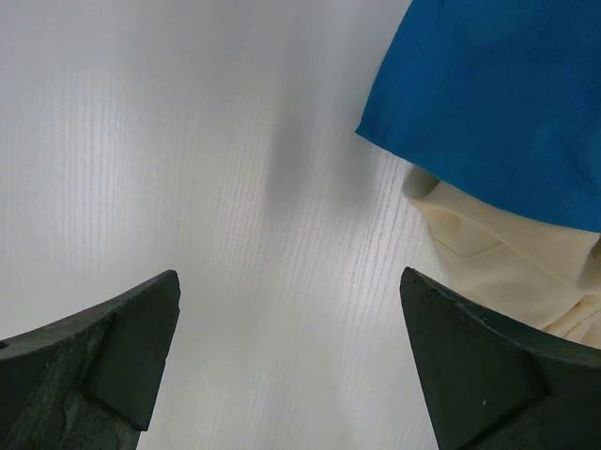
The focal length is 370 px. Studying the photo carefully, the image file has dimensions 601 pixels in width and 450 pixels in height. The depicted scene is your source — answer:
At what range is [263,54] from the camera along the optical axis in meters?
0.21

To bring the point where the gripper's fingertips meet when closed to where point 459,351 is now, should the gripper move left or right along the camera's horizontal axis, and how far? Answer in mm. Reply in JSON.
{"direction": "right", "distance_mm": 46}

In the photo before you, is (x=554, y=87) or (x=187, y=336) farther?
(x=187, y=336)

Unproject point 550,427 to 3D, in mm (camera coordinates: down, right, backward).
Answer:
(36, 45, -65)

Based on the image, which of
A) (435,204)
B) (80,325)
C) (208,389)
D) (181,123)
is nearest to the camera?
(80,325)

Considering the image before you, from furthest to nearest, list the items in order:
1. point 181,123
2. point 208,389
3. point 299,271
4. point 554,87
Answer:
1. point 208,389
2. point 299,271
3. point 181,123
4. point 554,87

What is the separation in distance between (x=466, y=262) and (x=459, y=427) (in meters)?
0.11

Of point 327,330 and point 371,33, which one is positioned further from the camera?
point 327,330

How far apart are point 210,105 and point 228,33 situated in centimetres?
4.2

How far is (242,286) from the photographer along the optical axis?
0.853 feet

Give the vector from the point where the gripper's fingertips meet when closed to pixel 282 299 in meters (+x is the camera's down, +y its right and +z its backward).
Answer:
(0.031, -0.009, -0.112)

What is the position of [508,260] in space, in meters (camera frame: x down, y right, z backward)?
(0.014, 0.093, -0.163)

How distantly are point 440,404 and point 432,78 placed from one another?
168 millimetres

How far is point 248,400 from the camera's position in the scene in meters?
0.29

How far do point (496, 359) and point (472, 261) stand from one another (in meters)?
0.12

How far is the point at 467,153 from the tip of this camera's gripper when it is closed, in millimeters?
101

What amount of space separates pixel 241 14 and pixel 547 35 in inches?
6.02

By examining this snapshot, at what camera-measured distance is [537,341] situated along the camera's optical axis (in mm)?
79

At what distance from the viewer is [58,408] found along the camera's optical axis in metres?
0.07

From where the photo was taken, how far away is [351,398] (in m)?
0.28

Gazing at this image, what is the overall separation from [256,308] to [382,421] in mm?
137

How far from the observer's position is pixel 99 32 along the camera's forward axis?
8.47 inches

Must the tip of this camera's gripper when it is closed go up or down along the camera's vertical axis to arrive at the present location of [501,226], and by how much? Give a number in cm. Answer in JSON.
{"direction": "up", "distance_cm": 2.1}

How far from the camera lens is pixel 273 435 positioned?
0.983 ft

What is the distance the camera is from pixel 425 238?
0.24 m

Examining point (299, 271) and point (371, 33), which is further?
point (299, 271)

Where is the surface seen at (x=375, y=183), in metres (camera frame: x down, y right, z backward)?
(-0.028, 0.047, -0.232)
